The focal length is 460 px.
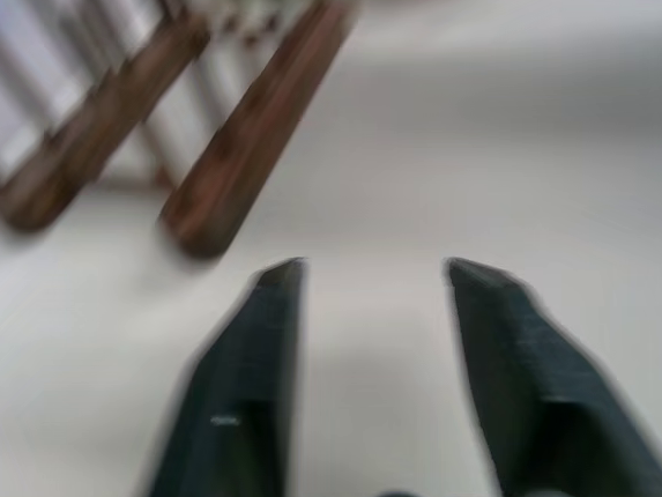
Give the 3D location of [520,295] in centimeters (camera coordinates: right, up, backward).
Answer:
(3.3, -0.8, -7.9)

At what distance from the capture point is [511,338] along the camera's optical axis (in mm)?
71

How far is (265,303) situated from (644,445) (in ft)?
0.20

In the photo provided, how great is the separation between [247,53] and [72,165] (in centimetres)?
13.3

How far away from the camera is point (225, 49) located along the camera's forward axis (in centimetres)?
30.8

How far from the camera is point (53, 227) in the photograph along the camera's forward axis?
0.23 metres

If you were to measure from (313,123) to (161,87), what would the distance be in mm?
102

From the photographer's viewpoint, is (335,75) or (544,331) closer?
(544,331)

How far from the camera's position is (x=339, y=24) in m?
0.30

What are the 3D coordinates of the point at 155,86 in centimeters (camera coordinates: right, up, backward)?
(-10.5, 9.8, -27.5)

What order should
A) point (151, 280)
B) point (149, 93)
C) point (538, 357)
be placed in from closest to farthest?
point (538, 357), point (151, 280), point (149, 93)

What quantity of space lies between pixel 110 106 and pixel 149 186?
2.88 inches

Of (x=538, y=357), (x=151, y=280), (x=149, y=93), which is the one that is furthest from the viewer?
(x=149, y=93)

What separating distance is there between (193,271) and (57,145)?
116 mm

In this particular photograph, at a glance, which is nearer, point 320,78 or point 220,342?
point 220,342

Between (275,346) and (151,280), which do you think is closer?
(275,346)

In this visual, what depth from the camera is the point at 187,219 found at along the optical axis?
191mm

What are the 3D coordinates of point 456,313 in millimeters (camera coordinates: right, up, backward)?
(25, -13, -91)

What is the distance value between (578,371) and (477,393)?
1.9cm

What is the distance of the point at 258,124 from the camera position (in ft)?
0.75

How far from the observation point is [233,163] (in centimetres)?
21.2

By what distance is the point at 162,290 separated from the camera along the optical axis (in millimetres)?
184

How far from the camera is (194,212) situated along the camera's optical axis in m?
0.19
